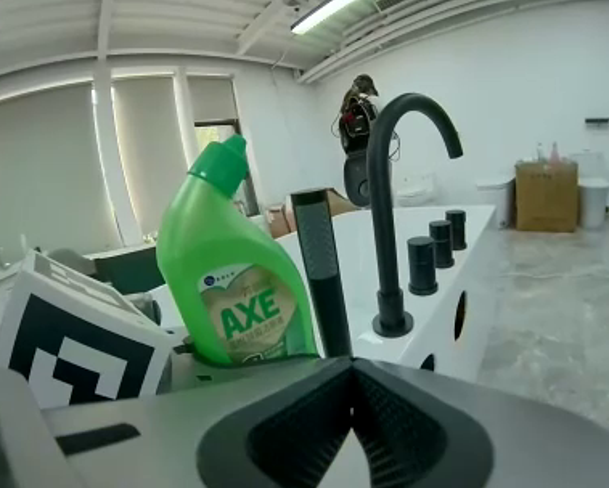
depth from camera for the curved faucet at pixel (384, 222)
In meters, please. Digits only.
Answer:
0.24
From the camera, how far is the labelled bottle at pixel (228, 278), in meters? Digits only.
Answer:
0.14
In three-dimensional space, how far apart are the labelled bottle at pixel (228, 278) and the curved faucet at pixel (384, 222), in meters? Digits only.
Answer:
0.17
What's the camera depth reading for the point at (500, 297), in meters? Digits only.
Answer:
0.97
